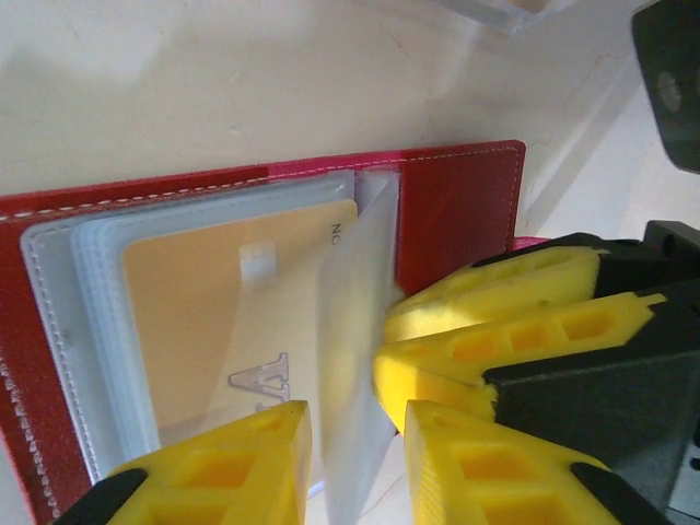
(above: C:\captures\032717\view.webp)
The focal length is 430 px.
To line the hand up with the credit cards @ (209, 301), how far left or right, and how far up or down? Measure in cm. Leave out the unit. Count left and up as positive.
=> (+3.0, +2.7)
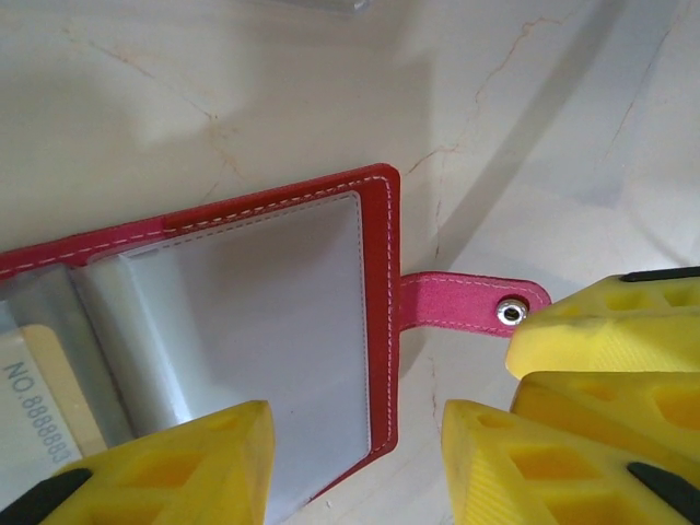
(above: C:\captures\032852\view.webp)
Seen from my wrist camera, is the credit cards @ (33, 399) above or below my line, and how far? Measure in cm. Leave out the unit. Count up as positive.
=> +2.1
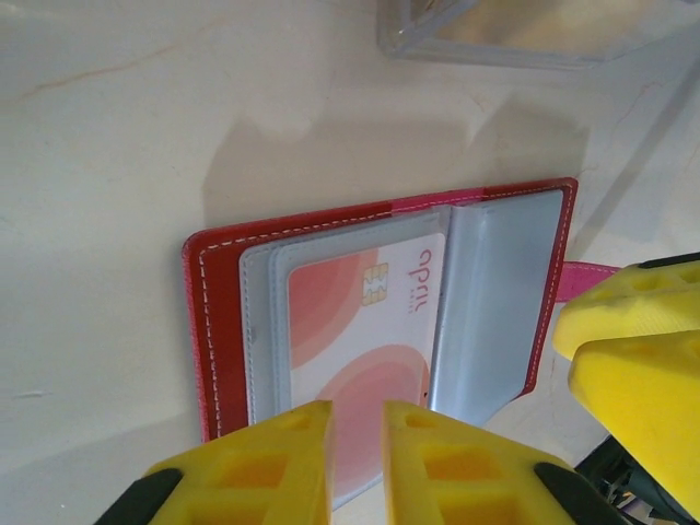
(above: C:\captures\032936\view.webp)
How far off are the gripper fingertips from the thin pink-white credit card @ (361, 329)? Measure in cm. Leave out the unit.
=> 2.9
